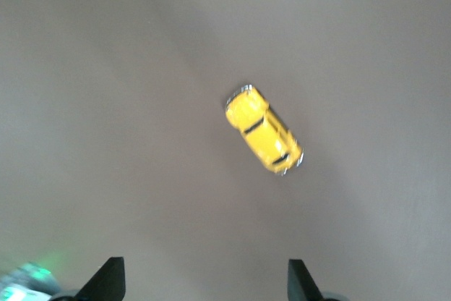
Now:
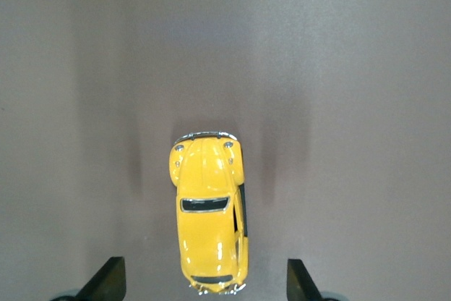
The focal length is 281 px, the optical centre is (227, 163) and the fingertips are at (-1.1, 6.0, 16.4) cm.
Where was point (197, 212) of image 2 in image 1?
[253, 131]
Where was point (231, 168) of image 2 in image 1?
[257, 102]
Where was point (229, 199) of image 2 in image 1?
[264, 116]
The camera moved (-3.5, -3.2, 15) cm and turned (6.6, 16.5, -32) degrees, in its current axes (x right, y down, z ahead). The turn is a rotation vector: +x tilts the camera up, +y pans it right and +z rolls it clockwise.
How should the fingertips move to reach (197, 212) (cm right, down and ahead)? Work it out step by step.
Match in image 1: (253, 131)
Lens distortion: small
With the camera's turn undone = (253, 131) rotated by (-6.6, -16.5, 32) degrees = (180, 158)
Parallax in y = 158 - 212 = -54 px
Pixels from centre = 158 - 163 = -5 px
Depth = (focal length * move down - pixels from centre * move ahead) / parallax = (281 * (-3.2) - (-5) * 15) / (-54) = (-899.2 - (-75)) / (-54) = -824.2 / (-54) = 15.3 cm
Right of the camera = (x - centre x) * depth / focal length = (197 - 227) * 15.3 / 281 = -1.6 cm
Down from the camera = (y - centre y) * depth / focal length = (212 - 163) * 15.3 / 281 = 2.7 cm
From the fingertips = (right, down, depth) - fingertips = (-1.6, 2.7, 15.3) - (-1.1, 6.0, 16.4) = (-0.5, -3.3, -1.1) cm
Between the fingers? no
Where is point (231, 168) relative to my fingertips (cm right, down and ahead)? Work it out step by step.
Match in image 1: (257, 102)
Lens distortion: small
With the camera's turn undone = (257, 102) rotated by (-6.6, -16.5, 32) degrees = (198, 137)
Parallax in x = 198 - 231 = -33 px
Pixels from centre = 198 - 227 = -29 px
Depth = (focal length * move right - pixels from centre * move ahead) / parallax = (281 * (-3.5) - (-29) * 15) / (-33) = (-983.5 - (-435)) / (-33) = -548.5 / (-33) = 16.6 cm
Right of the camera = (x - centre x) * depth / focal length = (231 - 227) * 16.6 / 281 = 0.2 cm
Down from the camera = (y - centre y) * depth / focal length = (168 - 163) * 16.6 / 281 = 0.3 cm
From the fingertips = (right, down, depth) - fingertips = (0.2, 0.3, 16.6) - (-1.1, 6.0, 16.4) = (1.3, -5.7, 0.2) cm
Between the fingers? no
